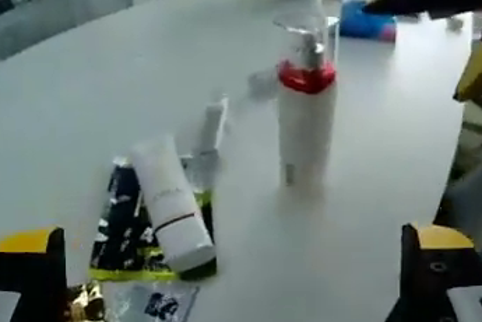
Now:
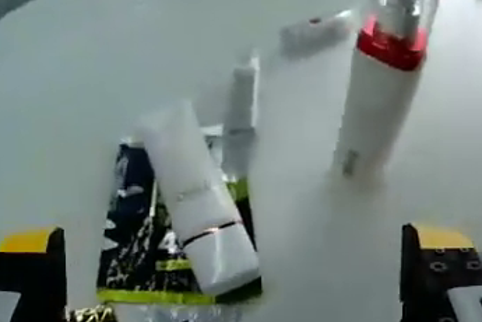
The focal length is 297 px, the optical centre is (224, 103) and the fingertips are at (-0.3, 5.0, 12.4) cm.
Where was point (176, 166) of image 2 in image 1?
[155, 176]
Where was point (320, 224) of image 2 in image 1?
[268, 221]
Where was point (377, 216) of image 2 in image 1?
[318, 213]
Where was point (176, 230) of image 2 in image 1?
[153, 224]
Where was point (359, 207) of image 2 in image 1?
[302, 207]
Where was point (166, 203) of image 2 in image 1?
[147, 206]
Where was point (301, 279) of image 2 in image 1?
[251, 261]
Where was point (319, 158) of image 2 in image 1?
[270, 173]
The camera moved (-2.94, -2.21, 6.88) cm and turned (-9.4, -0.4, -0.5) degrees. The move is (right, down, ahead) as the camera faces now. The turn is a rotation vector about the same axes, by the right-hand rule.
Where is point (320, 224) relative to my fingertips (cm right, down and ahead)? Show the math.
Same point in image 1: (268, 221)
Lens distortion: noticeable, but triangulation still works here
With the camera's turn undone = (268, 221) rotated by (9.4, 0.4, 0.5) degrees = (267, 168)
Parallax in y = 168 - 224 = -56 px
Pixels from centre = 168 - 103 = 65 px
Depth = (focal length * move down - pixels from centre * move ahead) / parallax = (297 * (-2.21) - 65 * 6.88) / (-56) = (-656.37 - 447.2) / (-56) = -1103.57 / (-56) = 19.7 cm
Right of the camera ≈ 7.0 cm
Down from the camera ≈ 8.8 cm
Offset = (right, down, depth) - fingertips = (7.0, 8.8, 19.7) - (-0.3, 5.0, 12.4) = (7.3, 3.8, 7.3) cm
If I closed now, would that point be between the fingertips? no
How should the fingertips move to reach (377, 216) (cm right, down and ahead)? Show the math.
Same point in image 1: (318, 213)
Lens distortion: too large to triangulate
Estimated depth ≈ 19.0 cm
Right of the camera ≈ 11.5 cm
Down from the camera ≈ 8.5 cm
Offset = (right, down, depth) - fingertips = (11.5, 8.5, 19.0) - (-0.3, 5.0, 12.4) = (11.8, 3.5, 6.6) cm
If I closed now, would that point be between the fingertips? no
